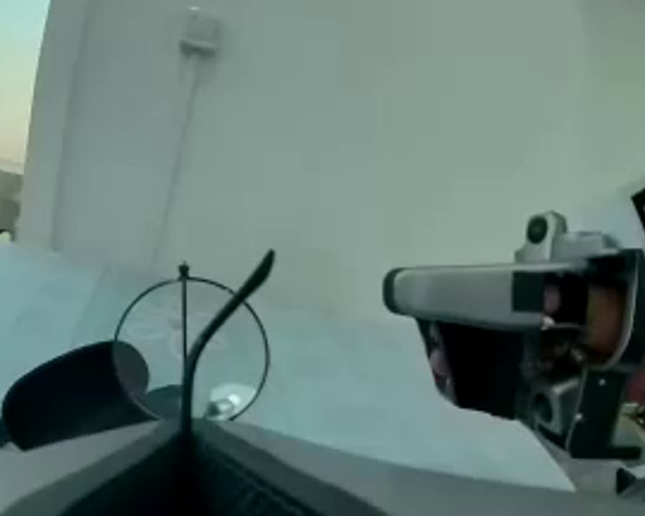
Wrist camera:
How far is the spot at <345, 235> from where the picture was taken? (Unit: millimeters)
976 mm
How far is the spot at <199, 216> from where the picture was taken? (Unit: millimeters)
853 mm
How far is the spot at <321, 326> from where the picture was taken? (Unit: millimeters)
689 mm
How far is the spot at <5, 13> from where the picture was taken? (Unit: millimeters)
742 mm
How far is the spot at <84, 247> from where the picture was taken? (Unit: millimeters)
786 mm
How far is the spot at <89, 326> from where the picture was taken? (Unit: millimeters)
408 mm
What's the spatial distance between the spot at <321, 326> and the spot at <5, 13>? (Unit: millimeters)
1393 mm
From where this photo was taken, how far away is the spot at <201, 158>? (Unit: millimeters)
809 mm
